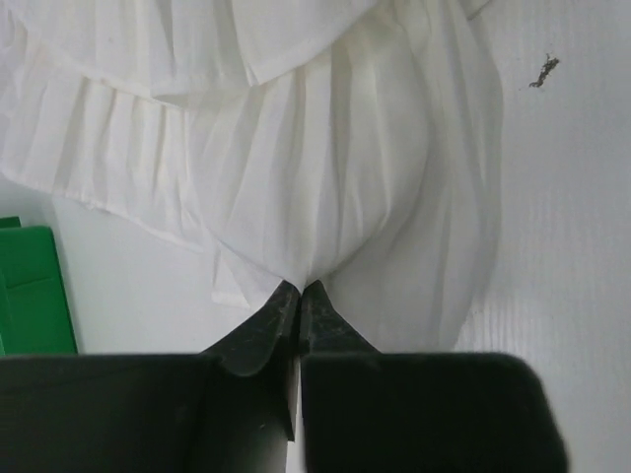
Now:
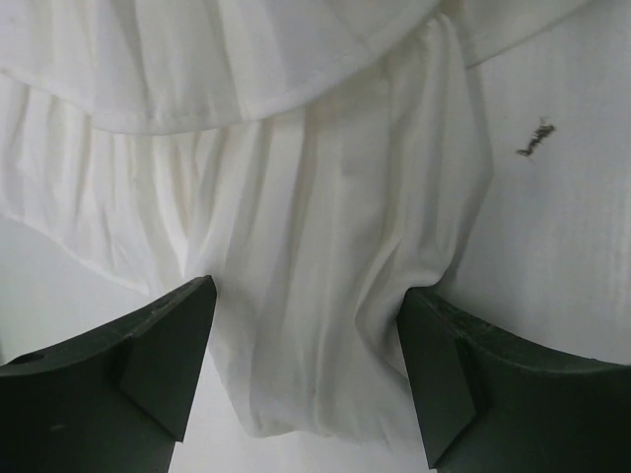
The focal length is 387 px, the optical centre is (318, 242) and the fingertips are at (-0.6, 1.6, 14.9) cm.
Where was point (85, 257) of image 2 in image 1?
[160, 229]
